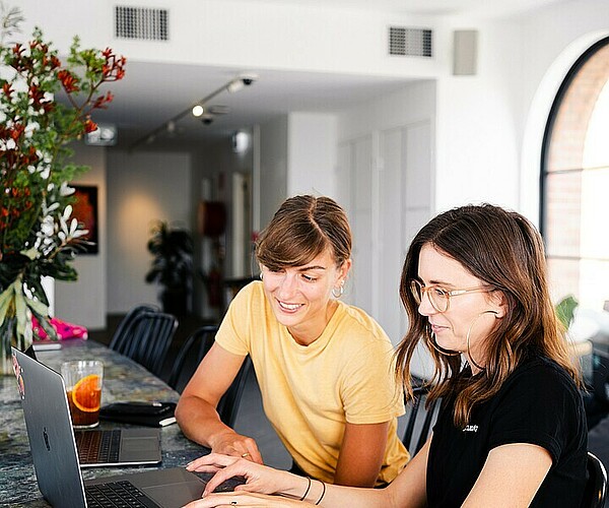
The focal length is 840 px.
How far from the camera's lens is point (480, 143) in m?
6.68

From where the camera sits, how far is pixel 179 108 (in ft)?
28.0

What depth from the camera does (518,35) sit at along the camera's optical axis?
6.62 m

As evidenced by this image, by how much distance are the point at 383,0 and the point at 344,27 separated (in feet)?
1.41

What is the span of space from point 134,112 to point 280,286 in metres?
7.17

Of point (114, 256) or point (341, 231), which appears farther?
point (114, 256)

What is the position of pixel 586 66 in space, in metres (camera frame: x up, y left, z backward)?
(1.36, -2.04, -6.12)

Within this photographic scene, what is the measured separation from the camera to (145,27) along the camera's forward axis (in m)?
5.78

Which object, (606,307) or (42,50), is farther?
(606,307)

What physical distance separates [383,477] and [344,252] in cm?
61

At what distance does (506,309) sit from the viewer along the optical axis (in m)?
1.57

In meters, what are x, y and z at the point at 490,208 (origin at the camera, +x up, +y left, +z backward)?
(0.09, -0.35, -1.60)

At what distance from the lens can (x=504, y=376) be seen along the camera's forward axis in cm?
154

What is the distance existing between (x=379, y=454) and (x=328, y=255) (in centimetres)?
51

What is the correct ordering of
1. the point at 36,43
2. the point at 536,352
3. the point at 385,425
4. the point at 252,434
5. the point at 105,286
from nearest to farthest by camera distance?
the point at 536,352 → the point at 385,425 → the point at 36,43 → the point at 252,434 → the point at 105,286

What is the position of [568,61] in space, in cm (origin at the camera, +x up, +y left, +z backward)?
(142, -195, -623)

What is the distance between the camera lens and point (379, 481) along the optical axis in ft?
7.30

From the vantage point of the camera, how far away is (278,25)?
20.0 feet

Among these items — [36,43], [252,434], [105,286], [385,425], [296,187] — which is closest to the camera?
[385,425]

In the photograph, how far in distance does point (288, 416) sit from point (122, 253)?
1137 cm

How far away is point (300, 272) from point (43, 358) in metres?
1.82

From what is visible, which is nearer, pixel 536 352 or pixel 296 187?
pixel 536 352

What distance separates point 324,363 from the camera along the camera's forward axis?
2.15 metres
